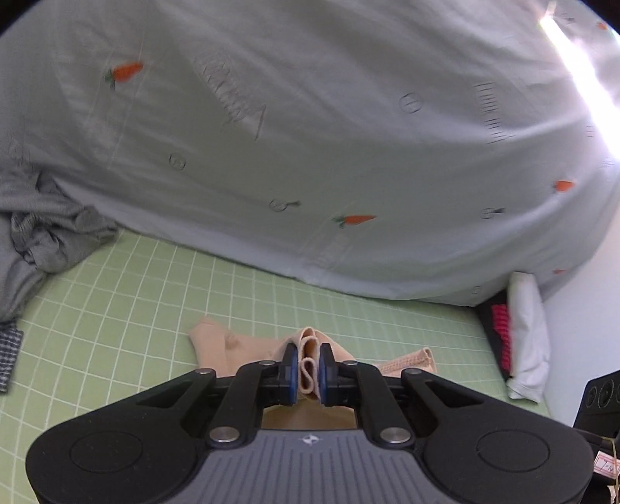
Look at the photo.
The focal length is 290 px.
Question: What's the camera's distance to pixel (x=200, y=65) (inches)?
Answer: 11.3 inches

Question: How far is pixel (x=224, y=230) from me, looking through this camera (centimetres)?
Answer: 51.8 centimetres

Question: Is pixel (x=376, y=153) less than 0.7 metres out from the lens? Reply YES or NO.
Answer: YES

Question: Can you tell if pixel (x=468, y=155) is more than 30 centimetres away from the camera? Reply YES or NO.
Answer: YES

